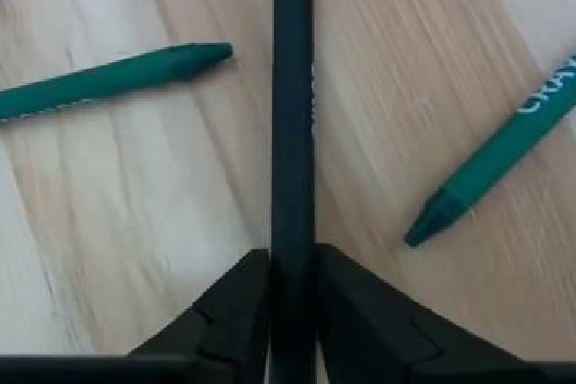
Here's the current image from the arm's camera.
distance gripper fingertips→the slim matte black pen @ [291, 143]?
0.035 meters.
